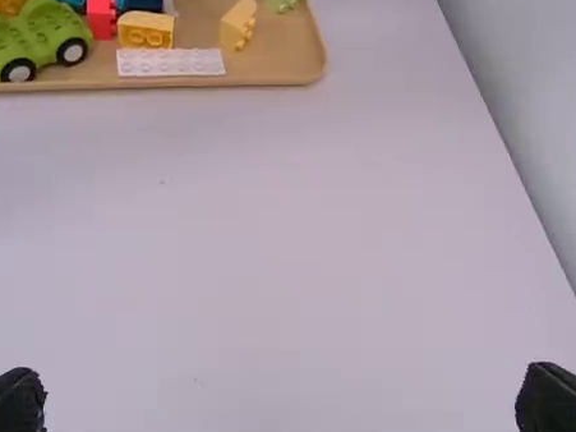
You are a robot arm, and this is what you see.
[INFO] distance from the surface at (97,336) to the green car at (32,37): 10.1 inches
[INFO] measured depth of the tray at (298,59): 19.8 inches
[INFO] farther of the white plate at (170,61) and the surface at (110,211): the white plate at (170,61)
